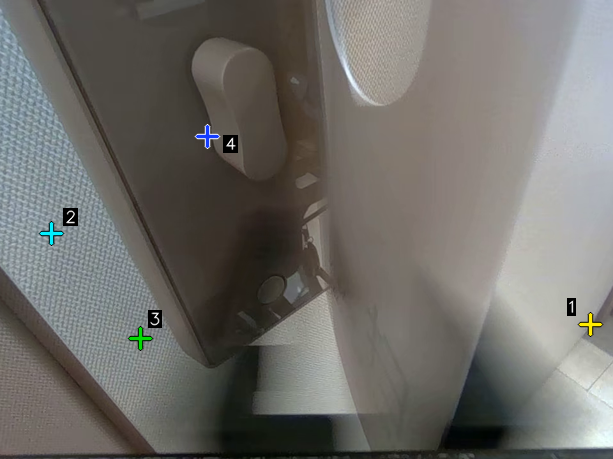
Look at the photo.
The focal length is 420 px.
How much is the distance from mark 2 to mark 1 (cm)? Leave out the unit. 122.5
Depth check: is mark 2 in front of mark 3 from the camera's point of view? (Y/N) Y
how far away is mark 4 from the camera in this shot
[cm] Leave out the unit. 13.0
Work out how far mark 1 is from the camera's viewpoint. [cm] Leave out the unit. 103.5
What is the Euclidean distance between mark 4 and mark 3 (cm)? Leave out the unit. 9.2
